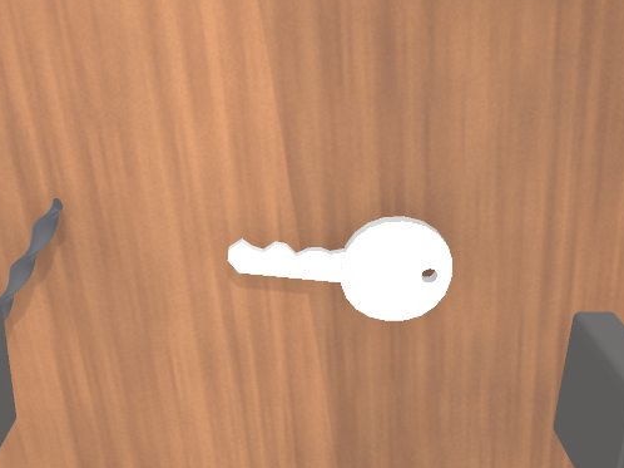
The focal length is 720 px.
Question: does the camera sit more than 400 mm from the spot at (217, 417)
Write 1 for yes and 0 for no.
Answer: 0

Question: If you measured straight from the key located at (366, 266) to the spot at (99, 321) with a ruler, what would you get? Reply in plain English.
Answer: approx 71 mm

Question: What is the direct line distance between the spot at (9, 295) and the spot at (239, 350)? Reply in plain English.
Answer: About 60 mm apart.

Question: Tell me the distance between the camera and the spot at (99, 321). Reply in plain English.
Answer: The spot at (99, 321) sits about 188 mm away.

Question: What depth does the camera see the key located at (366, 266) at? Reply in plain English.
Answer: 180 mm, roughly.

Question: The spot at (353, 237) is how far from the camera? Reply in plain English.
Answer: Maybe 178 mm.

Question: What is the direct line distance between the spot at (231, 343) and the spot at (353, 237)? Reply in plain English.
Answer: My estimate is 44 mm.

